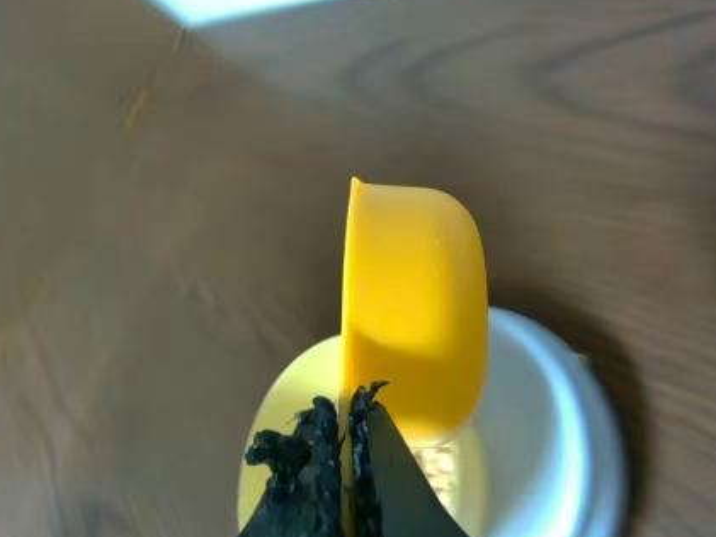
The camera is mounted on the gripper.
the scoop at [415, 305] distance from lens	11 centimetres
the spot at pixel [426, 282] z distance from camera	11 centimetres
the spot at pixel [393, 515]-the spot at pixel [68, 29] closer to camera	the spot at pixel [393, 515]
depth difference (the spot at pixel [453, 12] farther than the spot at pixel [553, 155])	12 centimetres
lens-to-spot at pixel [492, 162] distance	36 centimetres
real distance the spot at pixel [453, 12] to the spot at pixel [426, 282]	40 centimetres
